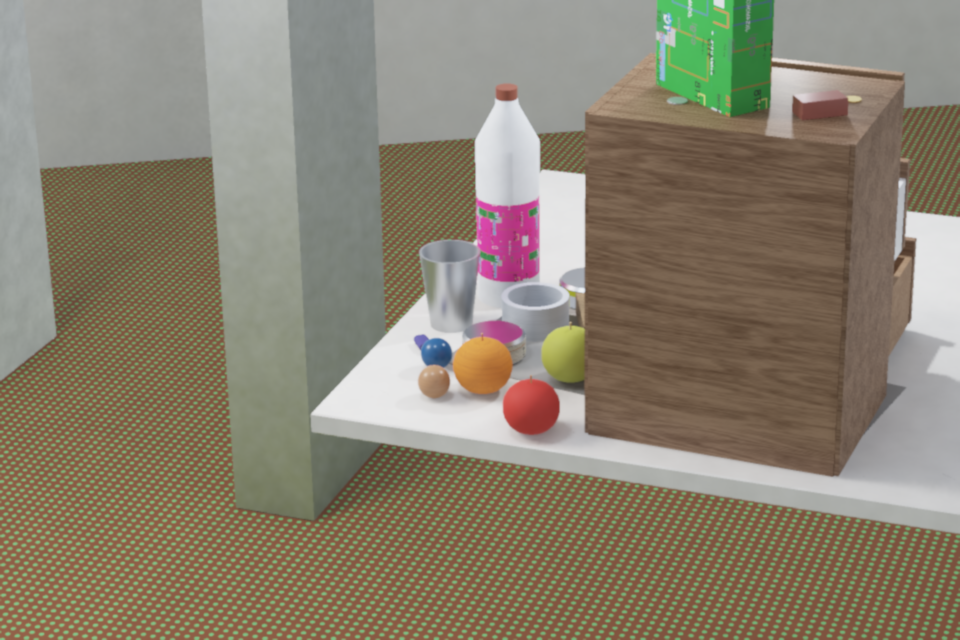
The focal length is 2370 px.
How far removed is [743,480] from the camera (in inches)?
112.53

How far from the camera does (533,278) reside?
3323mm

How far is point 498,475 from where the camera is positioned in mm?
4675

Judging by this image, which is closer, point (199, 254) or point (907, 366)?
point (907, 366)

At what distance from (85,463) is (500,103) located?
1.820 meters

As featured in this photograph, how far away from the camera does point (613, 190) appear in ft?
9.255

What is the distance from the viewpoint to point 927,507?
2.788 metres

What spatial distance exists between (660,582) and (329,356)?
757 millimetres

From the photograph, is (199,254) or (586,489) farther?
(199,254)

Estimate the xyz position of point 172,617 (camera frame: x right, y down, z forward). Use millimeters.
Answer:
(-546, 528, 4211)

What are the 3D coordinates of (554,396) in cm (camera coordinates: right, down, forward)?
(9.3, 9.5, 295.3)

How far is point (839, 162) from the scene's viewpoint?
8.840 feet

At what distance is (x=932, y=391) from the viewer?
3.067 metres

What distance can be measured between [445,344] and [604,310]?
314 millimetres

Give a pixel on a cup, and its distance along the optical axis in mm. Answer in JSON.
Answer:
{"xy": [450, 283], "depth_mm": 3215}

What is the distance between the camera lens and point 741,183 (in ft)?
9.029

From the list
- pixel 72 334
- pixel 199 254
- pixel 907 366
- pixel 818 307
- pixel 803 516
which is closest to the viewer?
pixel 818 307

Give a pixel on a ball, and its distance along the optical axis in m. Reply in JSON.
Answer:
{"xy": [436, 352], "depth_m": 3.121}

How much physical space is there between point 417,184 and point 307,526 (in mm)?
1795
